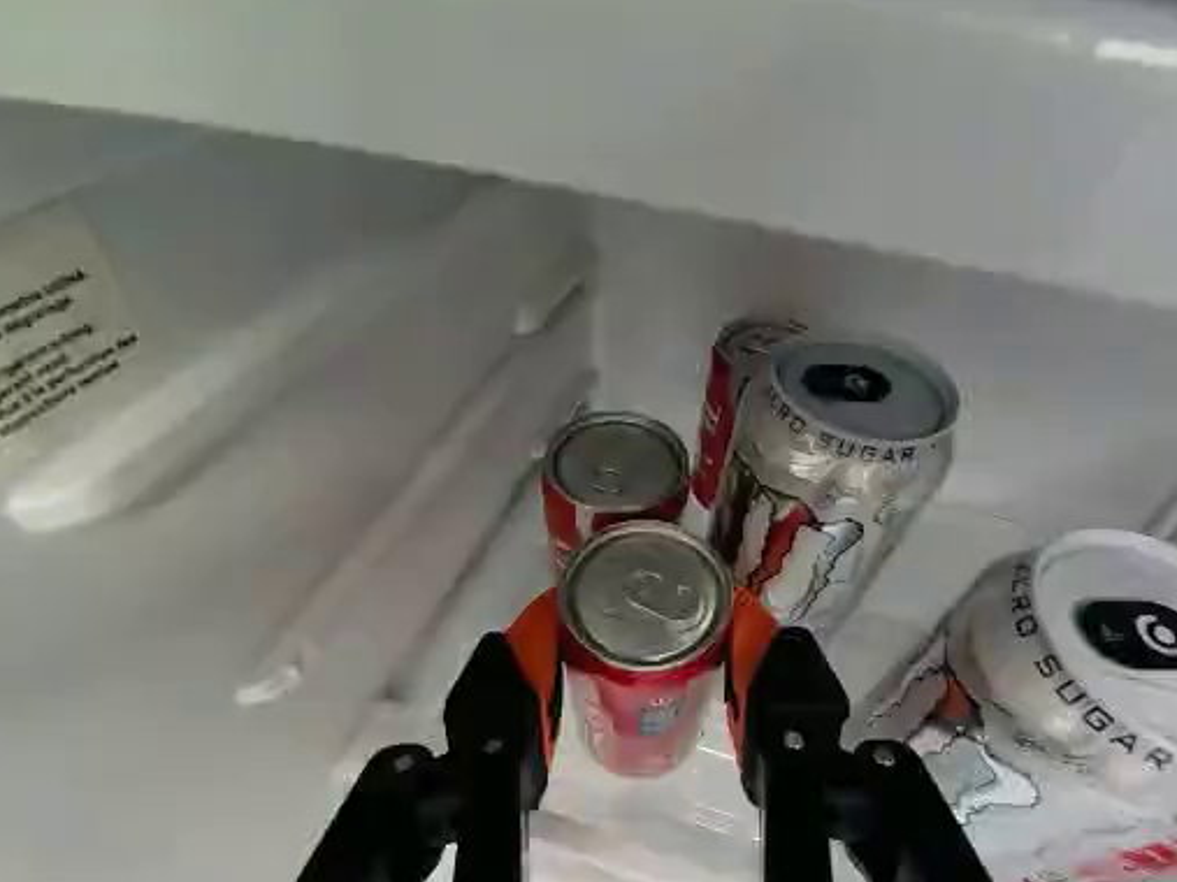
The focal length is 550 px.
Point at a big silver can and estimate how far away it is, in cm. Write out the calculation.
Location: (841, 449)
Edge pixels: (732, 450), (920, 508)
Size in the image = √((920 - 732)² + (508 - 450)²) = 197 px
True size ≈ 5.9 cm
Depth = focal length · true size / size in the image = 550 · 5.9 / 197 = 16.5 cm
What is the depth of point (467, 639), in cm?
28.9
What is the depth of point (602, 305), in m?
0.364
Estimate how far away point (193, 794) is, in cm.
15.9
